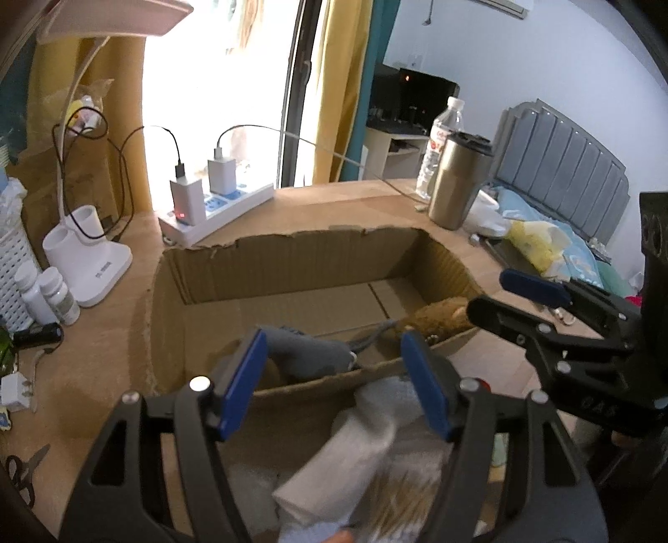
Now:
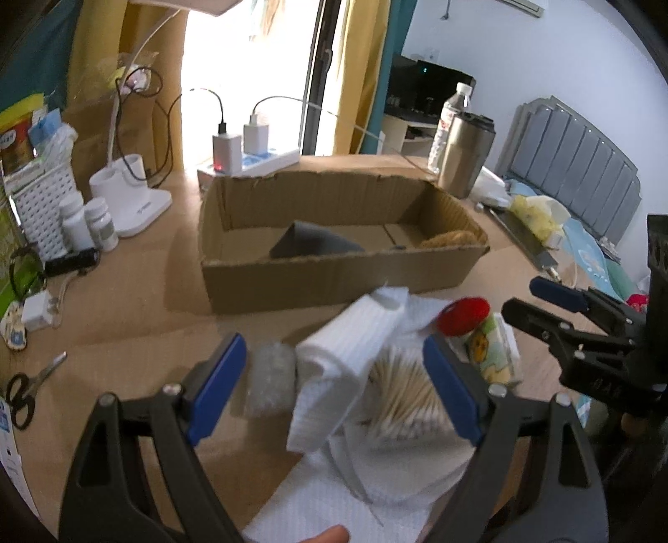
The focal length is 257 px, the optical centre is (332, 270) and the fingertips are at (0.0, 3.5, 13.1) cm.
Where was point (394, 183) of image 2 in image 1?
[382, 236]
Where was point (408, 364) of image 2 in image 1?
[396, 478]
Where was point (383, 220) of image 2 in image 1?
[370, 277]
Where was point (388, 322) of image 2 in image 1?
[374, 461]
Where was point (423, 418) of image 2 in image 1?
[411, 531]
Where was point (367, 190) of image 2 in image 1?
[350, 248]
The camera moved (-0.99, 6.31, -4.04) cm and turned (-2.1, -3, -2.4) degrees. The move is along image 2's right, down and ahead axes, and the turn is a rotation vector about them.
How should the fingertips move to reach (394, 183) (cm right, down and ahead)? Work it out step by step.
Match in image 1: (382, 236)
Lens distortion: too large to triangulate
Estimated depth ≈ 28.7 cm
Right of the camera ≈ 7.5 cm
Down from the camera ≈ -10.4 cm
Offset = (right, down, depth) − fingertips = (7.5, -10.4, 28.7) − (0.0, 3.5, 13.1) = (7.5, -13.9, 15.6) cm
Would closing now pinch that exact spot? no
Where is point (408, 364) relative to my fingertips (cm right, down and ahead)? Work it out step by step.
Match in image 1: (396, 478)
Lens distortion: too large to triangulate
Estimated depth ≈ 15.8 cm
Right of the camera ≈ 5.1 cm
Down from the camera ≈ 6.3 cm
Offset = (right, down, depth) − fingertips = (5.1, 6.3, 15.8) − (0.0, 3.5, 13.1) = (5.1, 2.8, 2.7) cm
Would closing now pinch that exact spot? no
